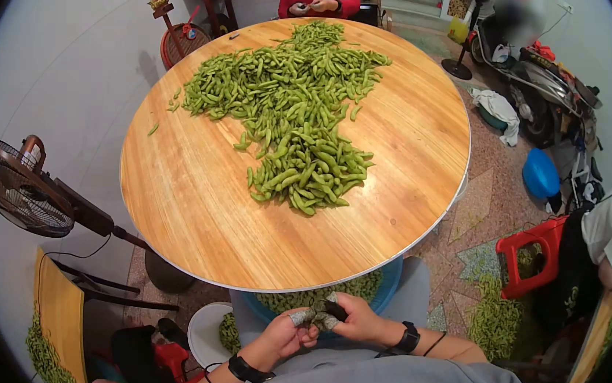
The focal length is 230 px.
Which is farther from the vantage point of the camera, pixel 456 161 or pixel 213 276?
pixel 456 161

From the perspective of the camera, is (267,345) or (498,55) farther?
(498,55)

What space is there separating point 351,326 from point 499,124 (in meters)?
2.02

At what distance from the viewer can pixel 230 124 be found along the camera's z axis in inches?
21.52

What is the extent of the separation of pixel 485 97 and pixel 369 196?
6.009ft

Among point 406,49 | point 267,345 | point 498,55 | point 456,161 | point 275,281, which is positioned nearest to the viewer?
point 267,345

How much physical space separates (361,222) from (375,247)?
0.05 m

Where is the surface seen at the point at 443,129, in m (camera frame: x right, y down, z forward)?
(0.356, -0.155, 0.487)

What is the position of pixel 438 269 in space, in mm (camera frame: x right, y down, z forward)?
(705, 433, 1012)

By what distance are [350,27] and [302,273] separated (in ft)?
3.22

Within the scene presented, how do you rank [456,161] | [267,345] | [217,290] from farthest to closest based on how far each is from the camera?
[217,290] > [456,161] > [267,345]

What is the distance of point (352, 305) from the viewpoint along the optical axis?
325 millimetres

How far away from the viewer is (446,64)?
1.99 meters

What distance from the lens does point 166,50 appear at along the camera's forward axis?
1.24 meters

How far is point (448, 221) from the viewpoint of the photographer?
114.2cm

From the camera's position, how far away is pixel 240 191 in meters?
0.45

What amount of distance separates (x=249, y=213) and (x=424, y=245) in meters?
1.05

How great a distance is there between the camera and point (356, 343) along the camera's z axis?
35.4 centimetres

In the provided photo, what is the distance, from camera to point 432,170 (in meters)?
0.44

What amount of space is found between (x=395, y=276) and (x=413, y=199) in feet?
0.66

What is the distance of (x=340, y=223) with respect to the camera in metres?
0.41

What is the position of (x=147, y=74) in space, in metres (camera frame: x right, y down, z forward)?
(-1.129, -0.795, 1.138)
